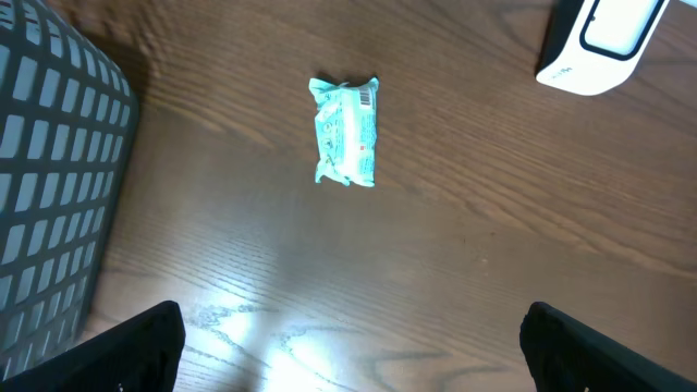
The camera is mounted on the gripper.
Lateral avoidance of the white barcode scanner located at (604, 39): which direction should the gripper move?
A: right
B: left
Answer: B
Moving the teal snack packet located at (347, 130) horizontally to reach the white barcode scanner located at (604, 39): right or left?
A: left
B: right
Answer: B
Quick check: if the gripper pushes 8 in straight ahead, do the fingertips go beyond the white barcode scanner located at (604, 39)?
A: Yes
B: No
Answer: B
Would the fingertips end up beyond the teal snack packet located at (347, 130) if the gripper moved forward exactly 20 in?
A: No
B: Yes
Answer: B
